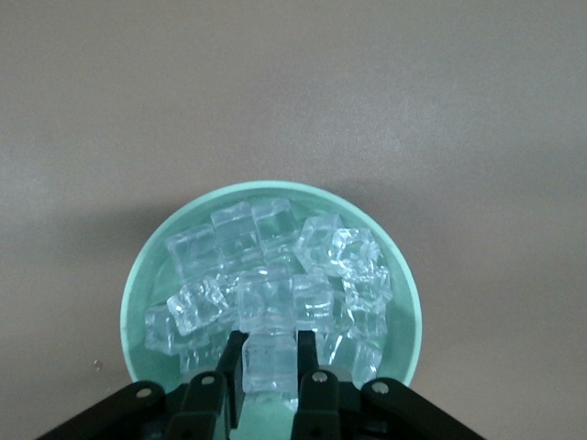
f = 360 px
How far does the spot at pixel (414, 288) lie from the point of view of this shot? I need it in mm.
Close to 155 millimeters.
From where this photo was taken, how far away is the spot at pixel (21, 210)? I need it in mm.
Maybe 208 millimeters.
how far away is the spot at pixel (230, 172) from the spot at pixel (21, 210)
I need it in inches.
Around 5.0 inches, point to point.
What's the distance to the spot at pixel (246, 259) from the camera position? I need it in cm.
I'd estimate 16.9 centimeters.
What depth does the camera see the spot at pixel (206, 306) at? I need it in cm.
Close to 16.2 centimeters.
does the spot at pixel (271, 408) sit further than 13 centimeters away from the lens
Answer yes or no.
Yes.
